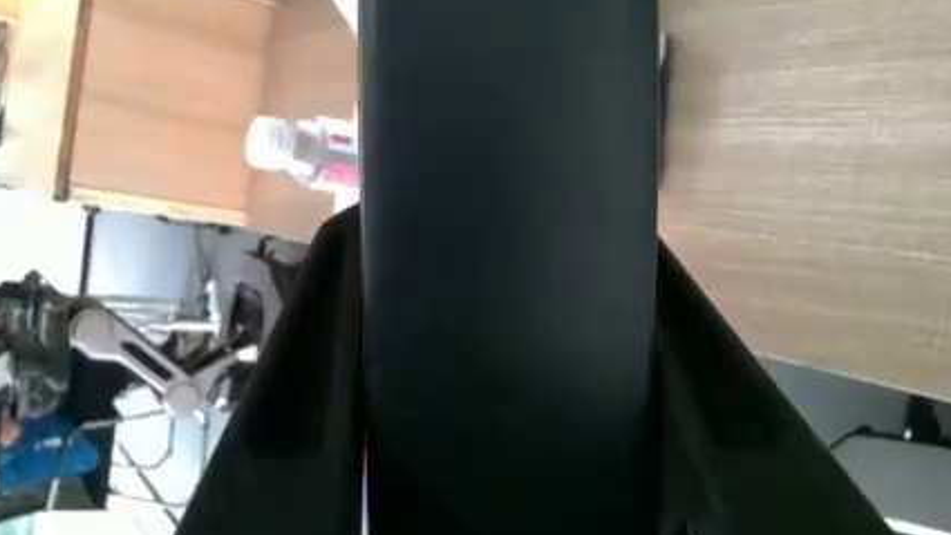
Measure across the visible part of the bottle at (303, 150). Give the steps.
Physical span ≈ 4.9 cm
Edge pixels: (303, 119), (303, 184)
Apparent span = 184 − 119 = 65 px
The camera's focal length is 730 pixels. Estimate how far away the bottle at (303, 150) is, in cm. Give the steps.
Depth = focal length × physical span ÷ apparent span = 730 × 4.9 ÷ 65 = 55.0 cm
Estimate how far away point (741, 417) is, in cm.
8.5
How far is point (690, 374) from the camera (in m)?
0.092
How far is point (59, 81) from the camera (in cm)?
101.0
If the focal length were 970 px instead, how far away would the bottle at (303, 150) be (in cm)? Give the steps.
Depth = focal length × physical span ÷ apparent span = 970 × 4.9 ÷ 65 = 73.1 cm
